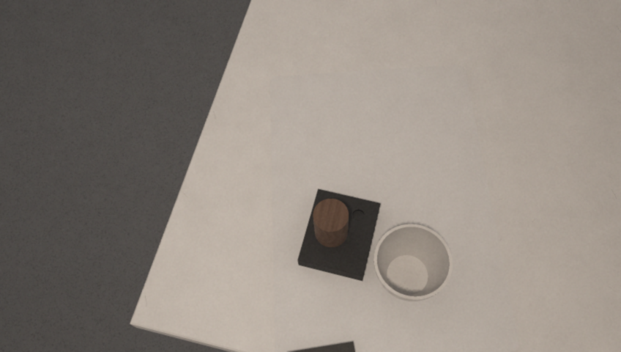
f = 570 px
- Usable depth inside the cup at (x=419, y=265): 5.7cm
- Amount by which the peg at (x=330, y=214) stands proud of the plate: 5.5cm
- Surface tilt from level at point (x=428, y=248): 73°
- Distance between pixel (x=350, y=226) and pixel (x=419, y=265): 9.6cm
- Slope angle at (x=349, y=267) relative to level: 0°
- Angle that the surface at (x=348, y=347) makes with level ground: 0°
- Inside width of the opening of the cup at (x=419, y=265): 8.0cm
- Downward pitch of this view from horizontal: 65°
